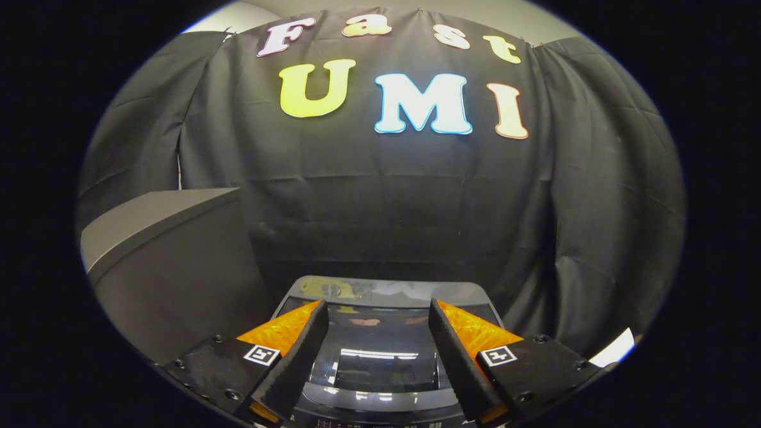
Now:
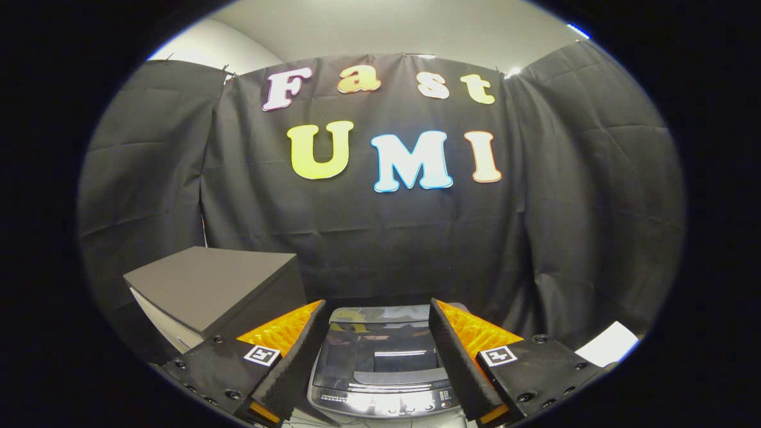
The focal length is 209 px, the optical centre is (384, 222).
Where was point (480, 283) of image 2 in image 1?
[491, 257]
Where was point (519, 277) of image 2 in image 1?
[533, 257]
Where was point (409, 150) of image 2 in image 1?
[421, 90]
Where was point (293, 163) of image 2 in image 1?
[282, 101]
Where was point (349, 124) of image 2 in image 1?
[351, 62]
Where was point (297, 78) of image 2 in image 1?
[298, 27]
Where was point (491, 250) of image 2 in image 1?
[509, 219]
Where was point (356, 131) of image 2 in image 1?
[358, 69]
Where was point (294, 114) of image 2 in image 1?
[290, 56]
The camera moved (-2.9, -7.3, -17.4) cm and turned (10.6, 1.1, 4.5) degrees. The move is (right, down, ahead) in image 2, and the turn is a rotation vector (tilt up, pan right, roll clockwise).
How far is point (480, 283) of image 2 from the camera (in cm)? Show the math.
In image 1: (491, 257)
Lens distortion: too large to triangulate
Estimated depth ≈ 94.7 cm
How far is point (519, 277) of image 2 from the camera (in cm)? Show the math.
In image 1: (533, 257)
Lens distortion: too large to triangulate
Estimated depth ≈ 91.2 cm
